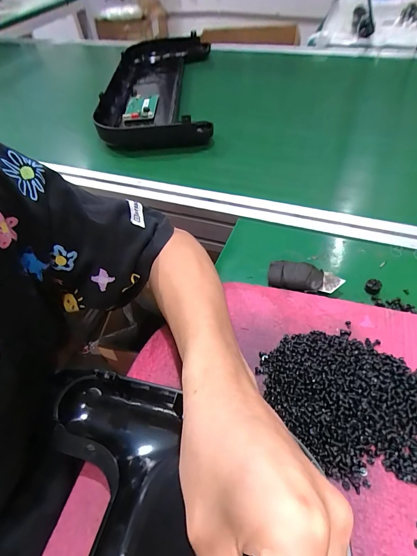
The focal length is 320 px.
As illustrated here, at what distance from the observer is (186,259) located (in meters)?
0.297

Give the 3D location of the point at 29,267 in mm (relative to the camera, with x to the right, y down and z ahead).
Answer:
(-157, -9, 276)

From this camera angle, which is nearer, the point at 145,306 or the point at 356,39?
the point at 356,39

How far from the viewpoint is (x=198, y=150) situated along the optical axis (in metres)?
0.546

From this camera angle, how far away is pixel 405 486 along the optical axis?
21.5cm

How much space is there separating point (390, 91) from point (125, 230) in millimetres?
763

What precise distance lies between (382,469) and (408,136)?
90.9cm

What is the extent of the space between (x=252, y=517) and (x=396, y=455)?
0.155 m

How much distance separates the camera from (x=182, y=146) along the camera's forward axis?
1.813 ft

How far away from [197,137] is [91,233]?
0.351 metres

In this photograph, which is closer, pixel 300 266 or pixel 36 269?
pixel 36 269

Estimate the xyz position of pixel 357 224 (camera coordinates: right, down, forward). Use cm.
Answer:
(18.3, -6.6, 39.4)

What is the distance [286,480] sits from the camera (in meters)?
0.131

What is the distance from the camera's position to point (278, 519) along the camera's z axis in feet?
0.392

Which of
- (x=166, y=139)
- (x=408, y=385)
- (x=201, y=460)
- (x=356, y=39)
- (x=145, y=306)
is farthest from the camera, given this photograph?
(x=145, y=306)

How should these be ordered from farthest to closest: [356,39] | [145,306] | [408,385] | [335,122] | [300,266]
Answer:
1. [145,306]
2. [335,122]
3. [356,39]
4. [300,266]
5. [408,385]

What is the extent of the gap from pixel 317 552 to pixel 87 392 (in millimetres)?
197

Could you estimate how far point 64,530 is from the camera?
212 millimetres

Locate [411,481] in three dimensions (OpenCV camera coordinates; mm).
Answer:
(139, 139, 216)

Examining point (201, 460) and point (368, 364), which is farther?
point (368, 364)

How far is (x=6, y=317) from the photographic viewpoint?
0.276 metres

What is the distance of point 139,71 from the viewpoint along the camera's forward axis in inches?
32.61
